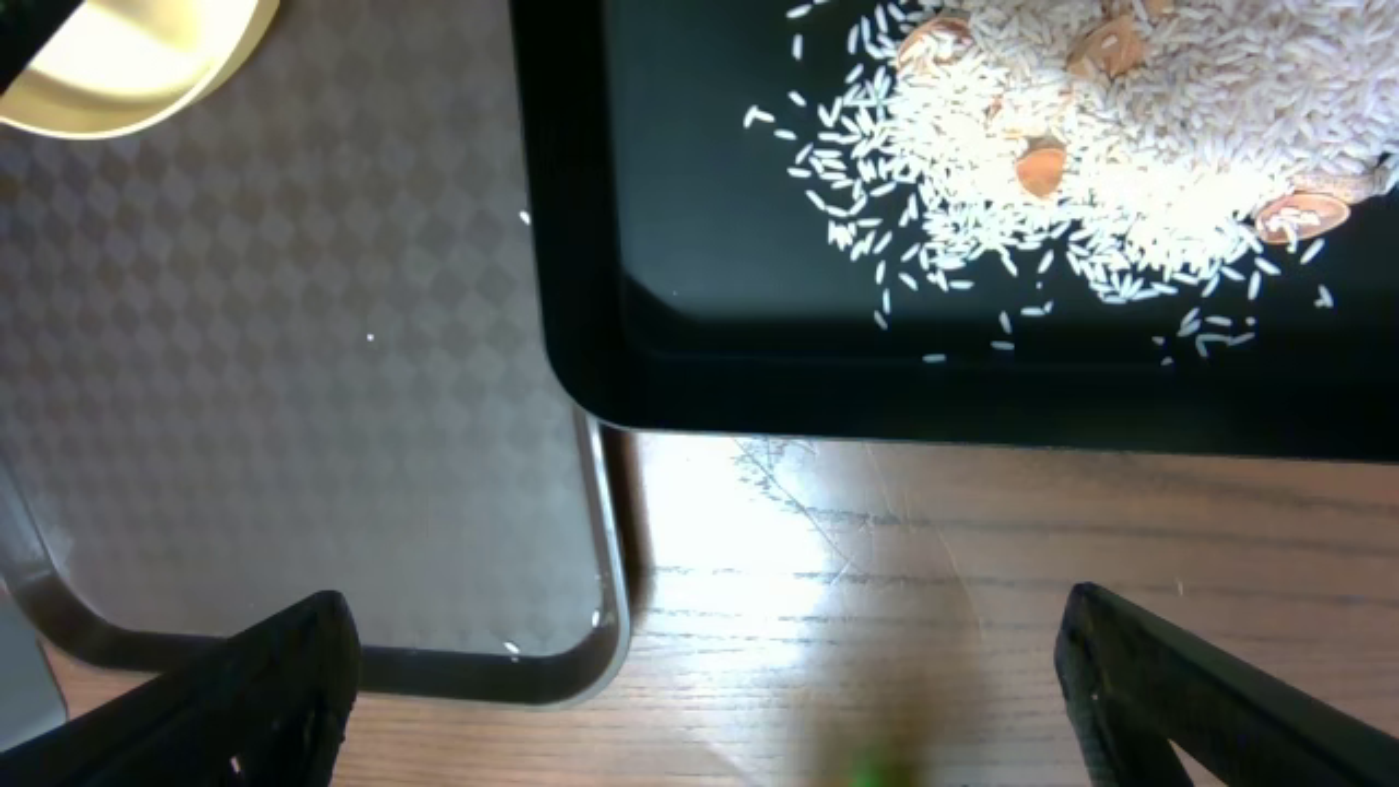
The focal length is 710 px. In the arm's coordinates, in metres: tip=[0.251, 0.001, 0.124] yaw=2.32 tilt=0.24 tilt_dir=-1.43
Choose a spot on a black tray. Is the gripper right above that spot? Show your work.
Black tray: pixel (711, 335)
Where the gripper would land: (778, 392)
Gap right in the image ≈ -0.022 m
Gap up in the image ≈ 0.013 m
Image right, in the arm's axes = (cos(yaw), sin(yaw)) = (cos(2.32), sin(2.32)) = (-0.681, 0.732)
Image up, in the arm's axes = (-sin(yaw), cos(yaw)) = (-0.732, -0.681)
Move = gap right × image right + gap up × image up = -0.022 × (-0.681, 0.732) + 0.013 × (-0.732, -0.681) = (0.005, -0.025) m
Target = tip + move = (0.251, 0.001) + (0.005, -0.025) = (0.256, -0.024) m
Distance to move = √(0.005² + (-0.025)²) = 0.025 m
Lined up (within 0.02 m)? 0.025 ≥ 0.02, so no
